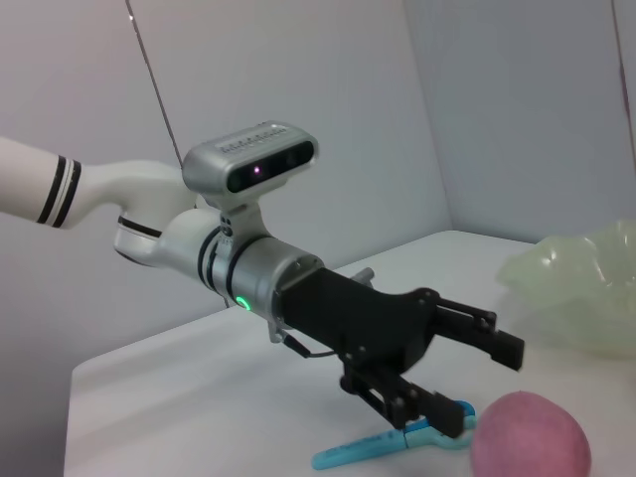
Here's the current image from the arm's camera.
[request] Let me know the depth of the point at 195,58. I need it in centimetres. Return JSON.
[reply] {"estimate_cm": 82.4}
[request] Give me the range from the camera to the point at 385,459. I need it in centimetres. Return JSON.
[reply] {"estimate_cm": 42.0}
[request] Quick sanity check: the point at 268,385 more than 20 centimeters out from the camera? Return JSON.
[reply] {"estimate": true}
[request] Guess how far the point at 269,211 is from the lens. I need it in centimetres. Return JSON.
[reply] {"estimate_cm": 89.5}
